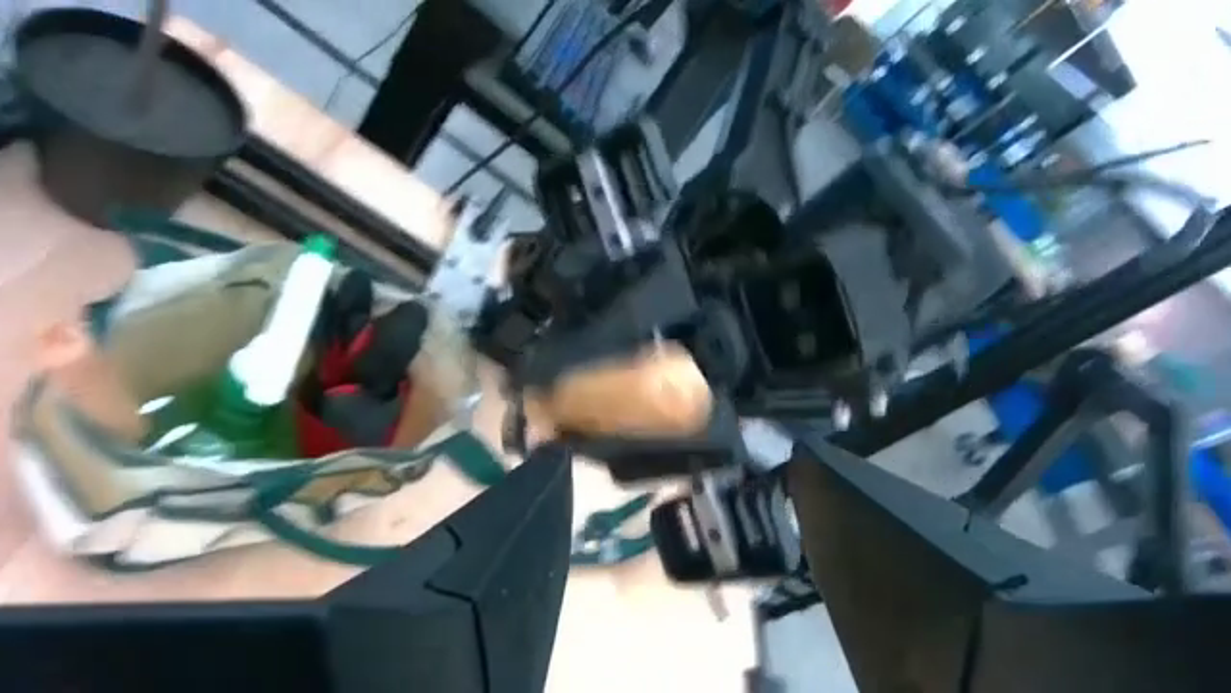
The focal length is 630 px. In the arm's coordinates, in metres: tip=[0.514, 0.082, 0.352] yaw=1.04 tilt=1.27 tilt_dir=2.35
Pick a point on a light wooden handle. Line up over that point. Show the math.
Light wooden handle: at (616, 393)
Going straight down, the gripper lands: below the picture
Error right in the picture ≈ 0.017 m
Error up in the picture ≈ 0.056 m
Picture right, in the arm's axes = (cos(yaw), sin(yaw)) = (cos(1.04), sin(1.04)) = (0.506, 0.862)
Picture up, in the arm's axes = (-sin(yaw), cos(yaw)) = (-0.862, 0.506)
Move = error right * picture right + error up * picture up = 0.017 * (0.506, 0.862) + 0.056 * (-0.862, 0.506) = (-0.040, 0.043) m
Goal = tip + move = (0.514, 0.082) + (-0.040, 0.043) = (0.474, 0.125) m
Length of the move = sqrt((-0.040)^2 + 0.043^2) = 0.059 m
Already lined up (within 0.02 m)? 0.059 >= 0.02, so no
